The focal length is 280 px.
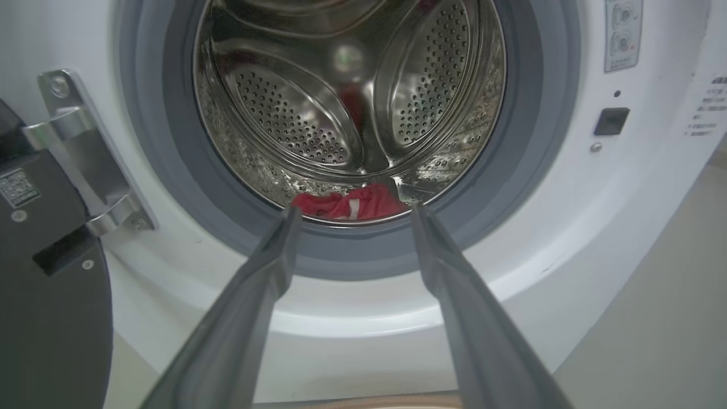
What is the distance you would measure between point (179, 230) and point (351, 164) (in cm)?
44.1

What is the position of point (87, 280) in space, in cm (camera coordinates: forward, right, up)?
(20.4, -20.7, -6.2)

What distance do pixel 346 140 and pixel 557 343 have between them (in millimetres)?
518

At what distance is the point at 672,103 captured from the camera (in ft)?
0.639

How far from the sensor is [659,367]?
474 mm

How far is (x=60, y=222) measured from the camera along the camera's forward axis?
18.5cm

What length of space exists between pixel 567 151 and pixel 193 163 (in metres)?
0.320

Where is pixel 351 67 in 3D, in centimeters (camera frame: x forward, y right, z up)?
(54.2, -2.0, 25.4)

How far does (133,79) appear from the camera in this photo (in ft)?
0.614

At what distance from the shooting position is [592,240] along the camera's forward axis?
10.40 inches

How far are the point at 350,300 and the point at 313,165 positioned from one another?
39.6cm

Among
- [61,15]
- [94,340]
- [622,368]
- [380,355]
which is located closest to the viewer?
[61,15]

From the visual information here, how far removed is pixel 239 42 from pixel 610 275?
2.180 ft

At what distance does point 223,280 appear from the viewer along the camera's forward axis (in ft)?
0.972

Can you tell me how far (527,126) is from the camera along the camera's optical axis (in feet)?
0.747

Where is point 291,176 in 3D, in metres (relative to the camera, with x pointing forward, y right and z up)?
(0.639, -0.160, 0.050)

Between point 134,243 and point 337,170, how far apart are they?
454 millimetres

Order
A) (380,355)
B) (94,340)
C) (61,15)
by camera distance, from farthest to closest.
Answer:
1. (380,355)
2. (94,340)
3. (61,15)

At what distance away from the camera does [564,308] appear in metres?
0.331

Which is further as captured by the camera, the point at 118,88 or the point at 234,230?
the point at 234,230

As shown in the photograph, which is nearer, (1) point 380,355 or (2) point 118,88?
(2) point 118,88

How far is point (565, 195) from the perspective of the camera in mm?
258

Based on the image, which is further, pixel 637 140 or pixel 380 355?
pixel 380 355
